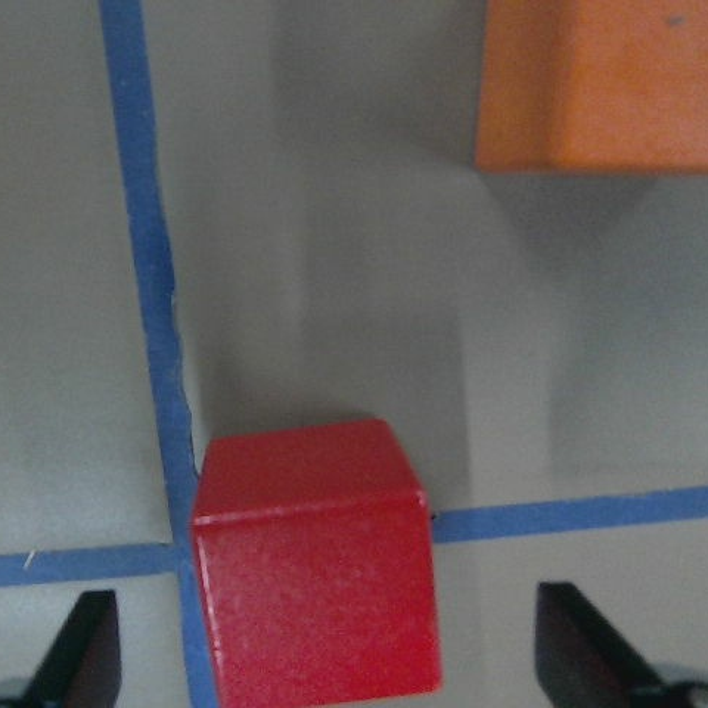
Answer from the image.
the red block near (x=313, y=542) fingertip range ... 0.03 m
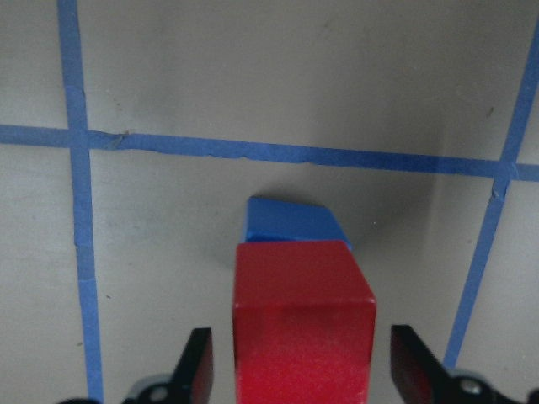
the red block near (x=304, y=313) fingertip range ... 0.04 m
